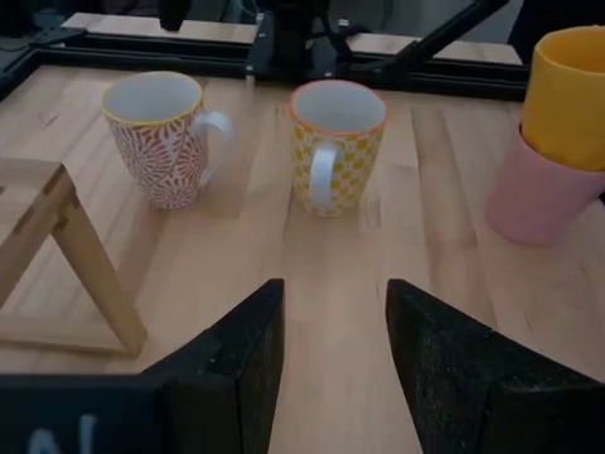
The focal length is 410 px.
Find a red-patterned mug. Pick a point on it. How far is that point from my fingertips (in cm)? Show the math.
Where the fingertips would meet: pixel (343, 302), depth ≈ 11.0 cm
Red-patterned mug: pixel (161, 131), depth ≈ 32.9 cm
Ahead = object depth − fingertip depth = 32.9 − 11.0 = 21.9 cm
Right of the fingertips ≈ -12.6 cm
Down from the fingertips ≈ -10.0 cm
Distance = √(ahead² + right² + down²) = √(21.9² + (-12.6)² + (-10.0)²) = 27.2 cm
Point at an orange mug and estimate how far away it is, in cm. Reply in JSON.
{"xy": [599, 93], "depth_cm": 27.6}
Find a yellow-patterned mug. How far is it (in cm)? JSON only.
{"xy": [334, 145], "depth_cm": 32.8}
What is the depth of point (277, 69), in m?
0.552
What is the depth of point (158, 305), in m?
0.332
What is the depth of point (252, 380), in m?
0.067
